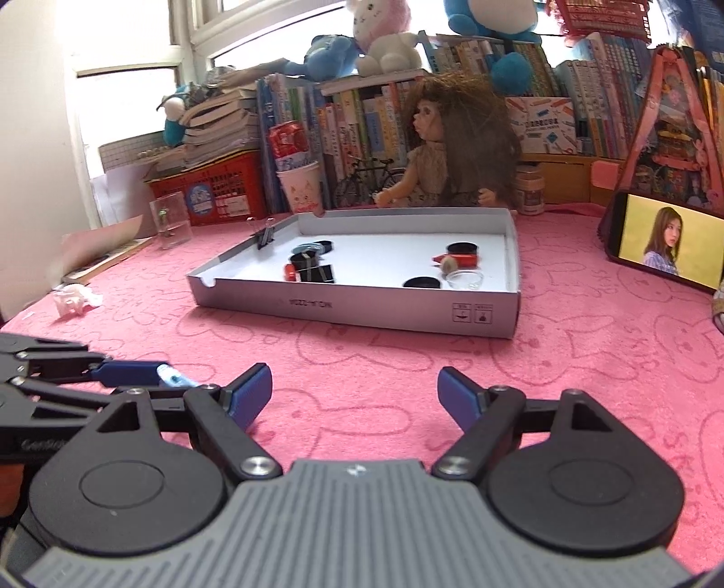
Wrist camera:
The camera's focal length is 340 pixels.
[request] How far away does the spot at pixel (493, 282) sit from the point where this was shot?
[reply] 28.5 centimeters
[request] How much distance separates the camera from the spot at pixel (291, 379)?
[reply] 20.9 centimeters
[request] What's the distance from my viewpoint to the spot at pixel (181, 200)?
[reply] 60.7 centimeters
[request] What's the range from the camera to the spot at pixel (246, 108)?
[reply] 60.4 centimeters
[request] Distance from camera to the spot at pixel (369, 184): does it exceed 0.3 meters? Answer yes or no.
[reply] Yes
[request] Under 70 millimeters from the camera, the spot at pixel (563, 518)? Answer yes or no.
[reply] Yes
